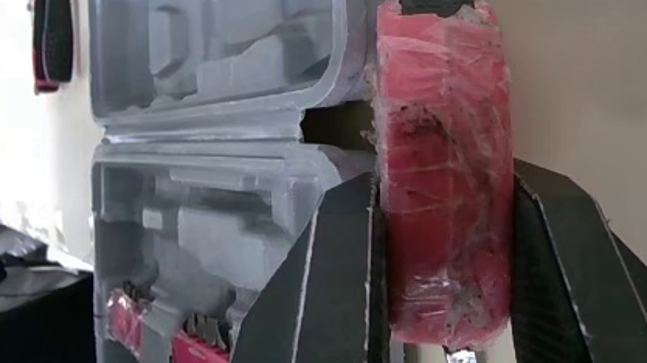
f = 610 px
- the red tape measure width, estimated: 18 mm.
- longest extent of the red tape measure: 45 mm.
